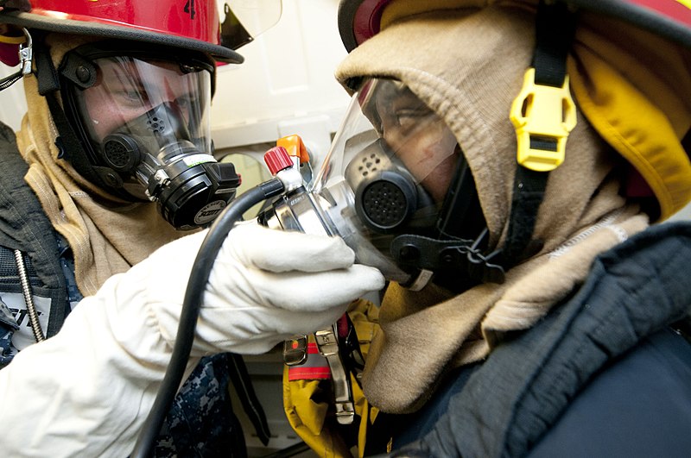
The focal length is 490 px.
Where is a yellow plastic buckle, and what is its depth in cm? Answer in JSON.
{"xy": [542, 123], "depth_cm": 30.6}
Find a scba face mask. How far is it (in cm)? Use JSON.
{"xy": [393, 190], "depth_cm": 35.8}
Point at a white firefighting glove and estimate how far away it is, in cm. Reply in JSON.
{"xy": [259, 288], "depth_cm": 34.5}
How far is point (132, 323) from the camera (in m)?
0.37
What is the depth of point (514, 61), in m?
0.32
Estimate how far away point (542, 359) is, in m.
0.28
